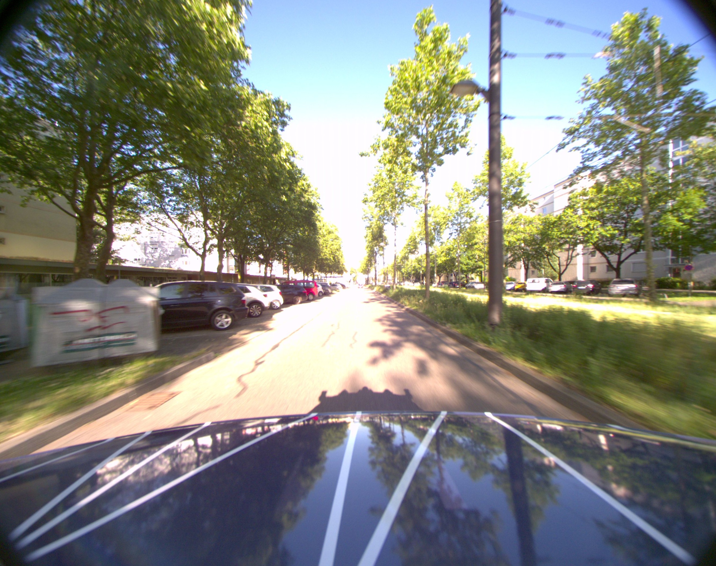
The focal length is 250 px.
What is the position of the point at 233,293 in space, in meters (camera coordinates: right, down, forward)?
(-4.30, 0.27, 8.58)

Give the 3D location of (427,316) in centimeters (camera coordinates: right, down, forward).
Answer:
(283, 126, 1043)

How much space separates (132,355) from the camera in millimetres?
4489

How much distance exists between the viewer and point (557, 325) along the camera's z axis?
18.1 feet

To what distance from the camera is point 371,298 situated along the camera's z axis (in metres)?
23.9

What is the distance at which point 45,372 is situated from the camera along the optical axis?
384 centimetres

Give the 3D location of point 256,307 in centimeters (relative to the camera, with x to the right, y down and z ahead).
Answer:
(-469, 99, 1145)

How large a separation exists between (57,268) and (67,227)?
5.64 m

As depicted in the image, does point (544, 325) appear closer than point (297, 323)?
Yes

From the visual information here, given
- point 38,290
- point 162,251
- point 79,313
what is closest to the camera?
point 79,313

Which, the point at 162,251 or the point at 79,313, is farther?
the point at 162,251

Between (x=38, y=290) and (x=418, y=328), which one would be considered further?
(x=38, y=290)

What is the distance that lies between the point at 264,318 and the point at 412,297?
354 inches

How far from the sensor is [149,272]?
3465cm

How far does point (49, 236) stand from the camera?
24878 mm

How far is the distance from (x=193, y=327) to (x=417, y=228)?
49239 millimetres

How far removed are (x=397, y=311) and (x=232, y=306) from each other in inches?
329

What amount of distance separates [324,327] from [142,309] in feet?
18.5

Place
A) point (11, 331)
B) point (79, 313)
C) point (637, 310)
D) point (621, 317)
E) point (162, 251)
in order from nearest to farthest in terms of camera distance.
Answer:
1. point (79, 313)
2. point (11, 331)
3. point (621, 317)
4. point (637, 310)
5. point (162, 251)

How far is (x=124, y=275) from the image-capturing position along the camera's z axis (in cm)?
3091

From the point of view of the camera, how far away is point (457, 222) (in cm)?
3847

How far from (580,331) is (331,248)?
5195 centimetres

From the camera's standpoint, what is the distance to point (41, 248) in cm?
2425
